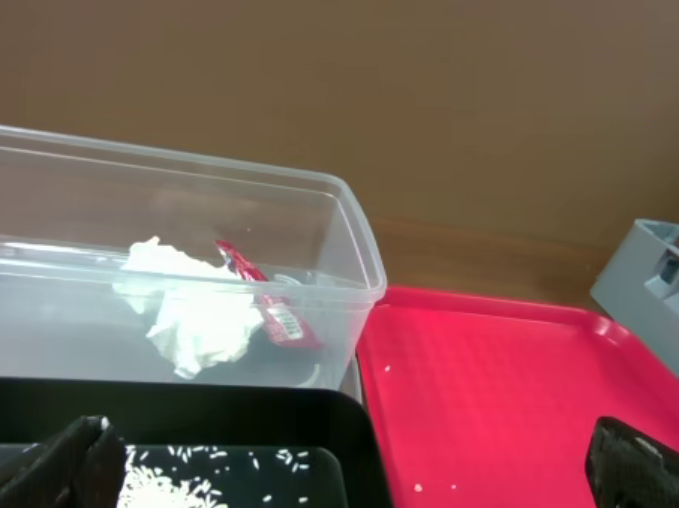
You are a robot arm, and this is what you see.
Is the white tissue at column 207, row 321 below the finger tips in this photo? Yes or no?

no

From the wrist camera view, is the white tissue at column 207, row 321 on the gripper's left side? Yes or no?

yes

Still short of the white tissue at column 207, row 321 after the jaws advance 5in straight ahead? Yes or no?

yes

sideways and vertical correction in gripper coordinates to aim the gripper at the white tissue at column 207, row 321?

3.3in to the left / 2.9in down

